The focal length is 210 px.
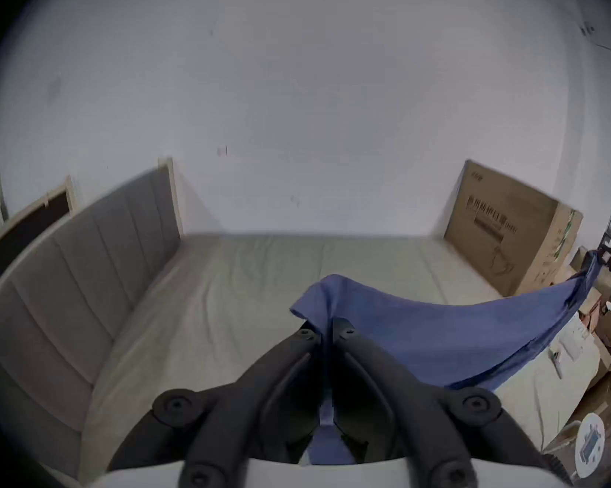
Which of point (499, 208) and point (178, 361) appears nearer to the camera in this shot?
point (178, 361)

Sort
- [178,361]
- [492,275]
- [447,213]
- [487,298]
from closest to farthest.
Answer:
[178,361]
[487,298]
[492,275]
[447,213]

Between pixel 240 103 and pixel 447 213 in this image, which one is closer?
pixel 240 103

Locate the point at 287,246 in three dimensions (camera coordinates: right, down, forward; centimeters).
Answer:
(-8.2, 1.1, 93.2)

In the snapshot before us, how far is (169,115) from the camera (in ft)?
2.313

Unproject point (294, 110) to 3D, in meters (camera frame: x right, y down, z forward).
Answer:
(-0.054, -0.550, 0.755)

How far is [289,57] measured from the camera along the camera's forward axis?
0.629 m

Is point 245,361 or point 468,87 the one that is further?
point 468,87

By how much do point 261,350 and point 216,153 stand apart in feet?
2.612

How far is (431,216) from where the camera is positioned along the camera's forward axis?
1.047 meters

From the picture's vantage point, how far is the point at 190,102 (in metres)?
0.691

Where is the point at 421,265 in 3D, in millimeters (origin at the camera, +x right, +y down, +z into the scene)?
(519, 102, 845)

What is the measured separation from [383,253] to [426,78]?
873 millimetres

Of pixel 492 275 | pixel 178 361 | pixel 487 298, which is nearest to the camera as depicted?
pixel 178 361

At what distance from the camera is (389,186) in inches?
37.33

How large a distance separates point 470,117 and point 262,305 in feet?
4.334

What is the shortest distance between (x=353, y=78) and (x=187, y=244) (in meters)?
1.039

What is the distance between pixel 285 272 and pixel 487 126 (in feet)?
4.385

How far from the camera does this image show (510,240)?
628 millimetres

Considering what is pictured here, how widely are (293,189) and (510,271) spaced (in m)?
1.070

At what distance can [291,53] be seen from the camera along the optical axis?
0.618 meters

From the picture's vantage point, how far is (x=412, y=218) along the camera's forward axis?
1.049m

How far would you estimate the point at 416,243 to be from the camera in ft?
3.353
